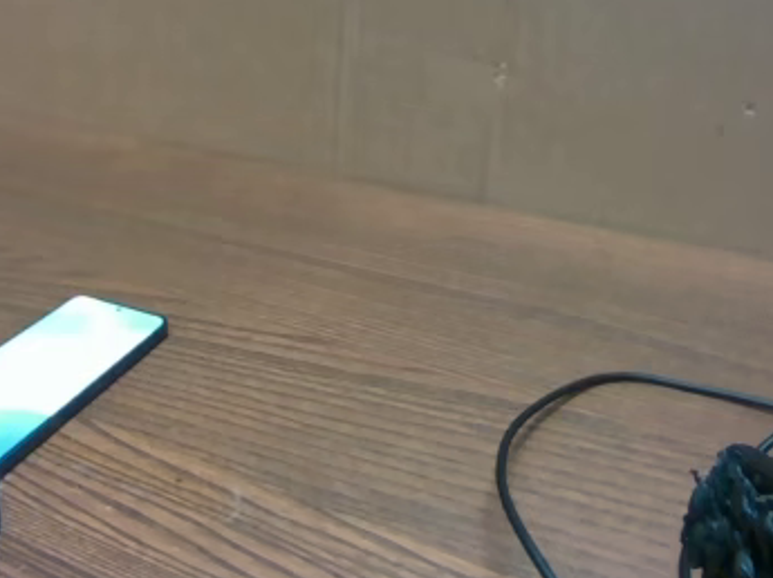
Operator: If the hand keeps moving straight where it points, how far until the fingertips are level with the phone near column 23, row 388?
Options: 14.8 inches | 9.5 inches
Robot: 9.5 inches
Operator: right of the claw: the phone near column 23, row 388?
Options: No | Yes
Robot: No
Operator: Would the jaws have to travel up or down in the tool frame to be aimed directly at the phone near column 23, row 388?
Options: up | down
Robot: down
